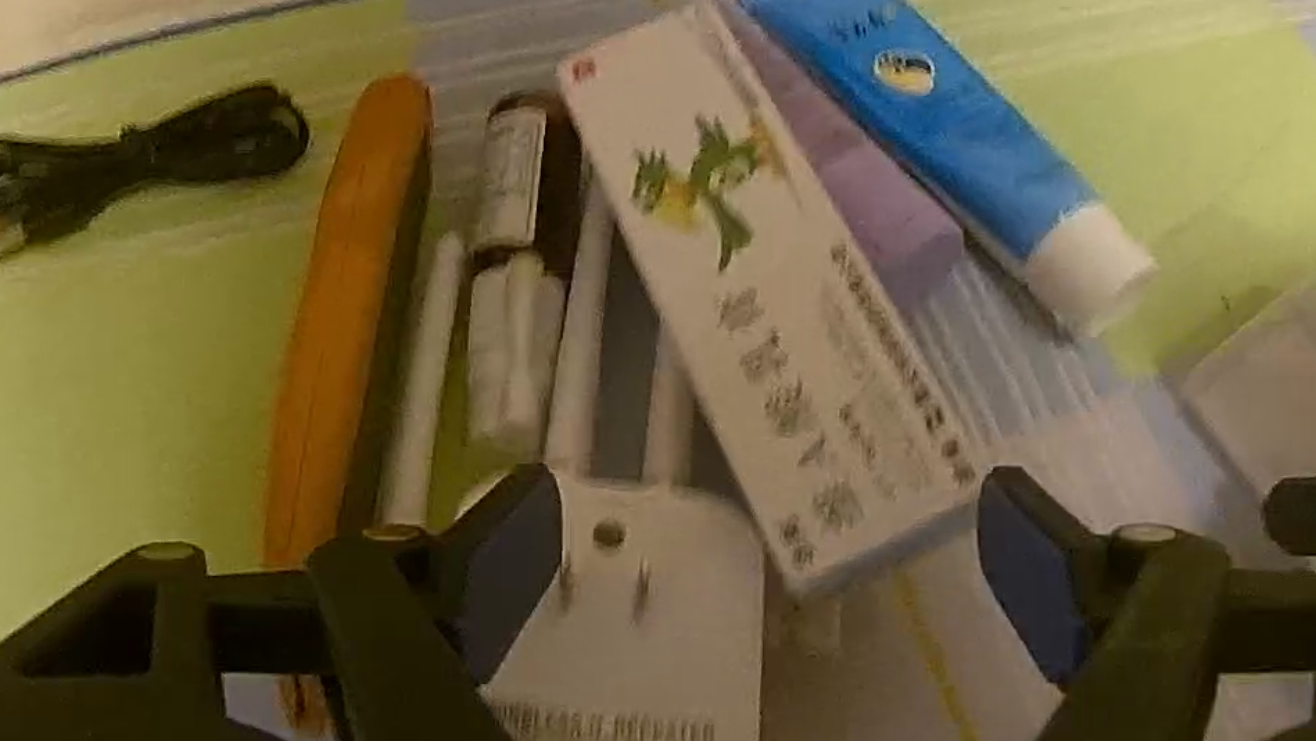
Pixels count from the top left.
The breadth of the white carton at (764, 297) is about 39 millimeters.
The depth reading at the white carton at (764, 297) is 190 millimeters.
